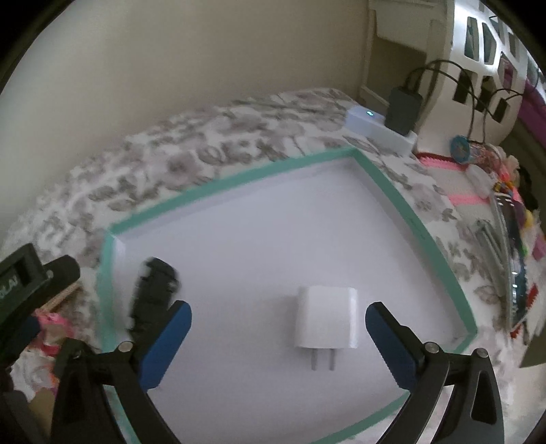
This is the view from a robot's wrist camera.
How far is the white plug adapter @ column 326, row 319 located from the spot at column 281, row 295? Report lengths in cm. I get 4.7 cm.
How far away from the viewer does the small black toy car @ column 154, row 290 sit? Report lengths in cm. The depth is 14.2 cm.
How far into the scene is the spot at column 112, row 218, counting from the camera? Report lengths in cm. Maybe 21.6 cm.
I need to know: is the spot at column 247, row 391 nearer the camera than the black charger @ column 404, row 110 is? Yes.
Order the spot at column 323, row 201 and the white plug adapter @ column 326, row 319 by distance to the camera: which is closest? It looks like the white plug adapter @ column 326, row 319 is nearer.
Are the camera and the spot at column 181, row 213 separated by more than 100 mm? Yes.
